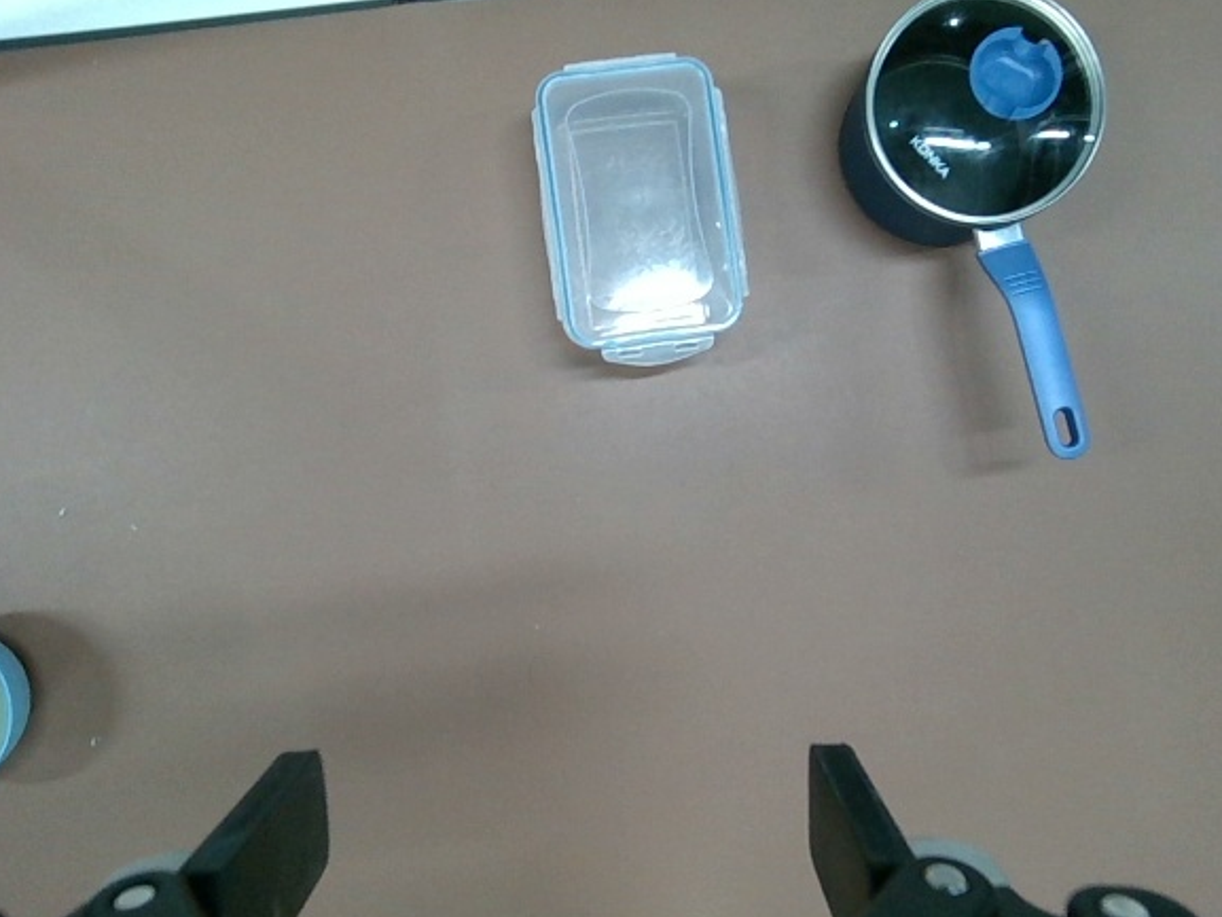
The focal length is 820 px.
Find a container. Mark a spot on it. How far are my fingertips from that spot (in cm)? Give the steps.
Where the fingertips would meet: at (569, 761), depth ≈ 16.4 cm
Container: at (630, 132), depth ≈ 60.8 cm
Ahead = object depth - fingertip depth = 60.8 - 16.4 = 44.4 cm
Right of the fingertips ≈ 1.6 cm
Down from the fingertips ≈ -30.6 cm
Straight-line distance = sqrt(ahead^2 + right^2 + down^2) = sqrt(44.4^2 + 1.6^2 + (-30.6)^2) = 53.9 cm
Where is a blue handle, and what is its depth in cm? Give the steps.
Pixel: (1011, 263)
Opposite edges: (1004, 244), (1080, 453)
Size in pixels = sqrt((1080 - 1004)^2 + (453 - 244)^2) = 222 px
True size ≈ 16.2 cm
Distance = focal length * true size / size in pixels = 820 * 16.2 / 222 = 59.8 cm
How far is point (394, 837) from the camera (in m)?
0.658
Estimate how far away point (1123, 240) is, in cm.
66.4
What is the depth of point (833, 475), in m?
0.664
